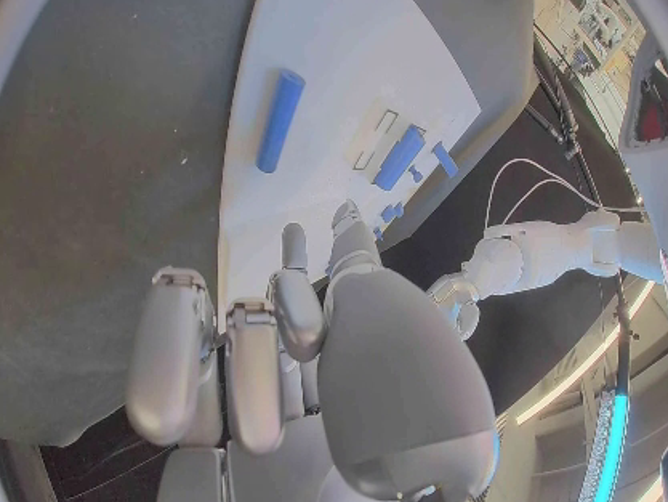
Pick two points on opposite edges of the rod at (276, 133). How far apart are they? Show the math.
Real size ≈ 5.0 cm
Edges: (267, 171), (293, 72)
Size in pixels = √((293 - 267)² + (171 - 72)²) = 102 px
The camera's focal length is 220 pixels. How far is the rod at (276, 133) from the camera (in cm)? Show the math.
Distance from the camera = focal length × real size / size in pixels = 220 × 5.0 / 102 = 10.8 cm
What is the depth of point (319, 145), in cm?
15.6
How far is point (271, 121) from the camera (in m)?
0.102
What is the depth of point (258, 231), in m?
0.195
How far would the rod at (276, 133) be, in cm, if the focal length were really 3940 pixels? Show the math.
Distance from the camera = focal length × real size / size in pixels = 3940 × 5.0 / 102 = 193.1 cm
